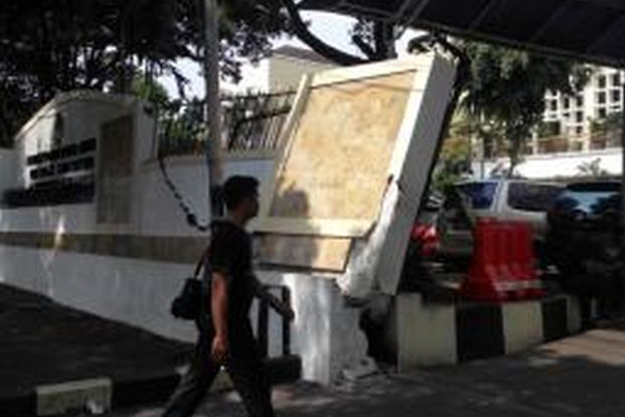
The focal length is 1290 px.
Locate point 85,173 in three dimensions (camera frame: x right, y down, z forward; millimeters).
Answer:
(-3086, -471, 17584)

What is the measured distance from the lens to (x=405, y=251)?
11.0 meters

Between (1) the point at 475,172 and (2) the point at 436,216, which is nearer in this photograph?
(2) the point at 436,216

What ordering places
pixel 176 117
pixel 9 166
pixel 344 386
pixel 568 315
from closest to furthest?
pixel 344 386 → pixel 568 315 → pixel 176 117 → pixel 9 166

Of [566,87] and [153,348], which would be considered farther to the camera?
[566,87]

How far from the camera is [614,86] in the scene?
204 ft

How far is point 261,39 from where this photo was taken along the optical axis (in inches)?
1223

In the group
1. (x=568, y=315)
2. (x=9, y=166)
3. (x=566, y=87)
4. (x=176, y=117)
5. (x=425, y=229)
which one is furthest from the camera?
(x=566, y=87)

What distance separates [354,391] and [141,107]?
630 cm

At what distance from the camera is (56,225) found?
19.0m

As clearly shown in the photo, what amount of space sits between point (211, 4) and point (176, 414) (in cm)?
477

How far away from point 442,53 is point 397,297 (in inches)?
108

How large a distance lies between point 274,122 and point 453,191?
9.80 meters

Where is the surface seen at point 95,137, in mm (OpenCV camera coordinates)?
(-2865, -935, 17075)

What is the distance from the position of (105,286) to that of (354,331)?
6.46 meters

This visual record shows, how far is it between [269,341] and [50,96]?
1557 centimetres

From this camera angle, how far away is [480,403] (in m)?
9.52

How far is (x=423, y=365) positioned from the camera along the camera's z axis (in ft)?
35.8

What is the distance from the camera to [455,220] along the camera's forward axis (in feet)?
69.6

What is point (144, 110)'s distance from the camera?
1532 cm

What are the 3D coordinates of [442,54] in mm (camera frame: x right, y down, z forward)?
(1185, -1401, 11775)

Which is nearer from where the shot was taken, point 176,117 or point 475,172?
point 176,117

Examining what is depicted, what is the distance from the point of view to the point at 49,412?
9.74m
